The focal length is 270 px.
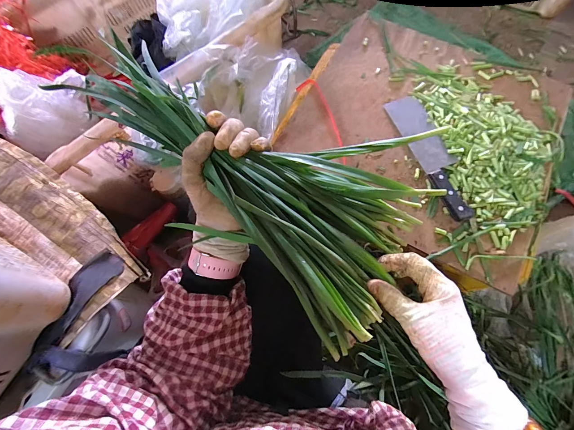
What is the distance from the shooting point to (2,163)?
423mm

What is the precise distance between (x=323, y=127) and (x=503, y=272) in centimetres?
40.6

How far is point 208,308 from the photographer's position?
0.899 ft

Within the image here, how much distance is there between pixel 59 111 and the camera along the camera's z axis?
51.7 centimetres

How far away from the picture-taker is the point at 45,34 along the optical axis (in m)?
0.609

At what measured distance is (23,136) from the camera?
1.586ft

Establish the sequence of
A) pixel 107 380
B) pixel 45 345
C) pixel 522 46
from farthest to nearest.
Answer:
pixel 522 46, pixel 45 345, pixel 107 380

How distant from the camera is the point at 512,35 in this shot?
0.982 m

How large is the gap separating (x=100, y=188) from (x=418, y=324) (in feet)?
2.061

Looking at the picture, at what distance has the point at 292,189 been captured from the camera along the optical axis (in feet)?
0.889

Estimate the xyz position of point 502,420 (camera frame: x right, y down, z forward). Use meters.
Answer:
(0.174, 0.166, 0.213)

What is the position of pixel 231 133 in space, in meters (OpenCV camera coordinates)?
(-0.055, -0.082, 0.265)

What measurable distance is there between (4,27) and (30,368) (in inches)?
22.61

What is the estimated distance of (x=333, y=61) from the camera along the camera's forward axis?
0.590 meters

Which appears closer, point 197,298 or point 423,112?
point 197,298

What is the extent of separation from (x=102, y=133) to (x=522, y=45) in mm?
1392

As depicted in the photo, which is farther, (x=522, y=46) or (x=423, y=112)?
(x=522, y=46)

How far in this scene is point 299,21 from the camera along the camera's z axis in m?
1.007

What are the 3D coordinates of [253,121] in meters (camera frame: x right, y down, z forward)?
(-0.068, -0.191, 0.538)

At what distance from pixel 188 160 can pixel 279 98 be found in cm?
31.7

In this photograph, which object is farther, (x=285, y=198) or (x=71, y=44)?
(x=71, y=44)

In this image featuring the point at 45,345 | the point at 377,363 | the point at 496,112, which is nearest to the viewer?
the point at 45,345

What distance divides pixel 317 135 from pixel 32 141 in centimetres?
53.1
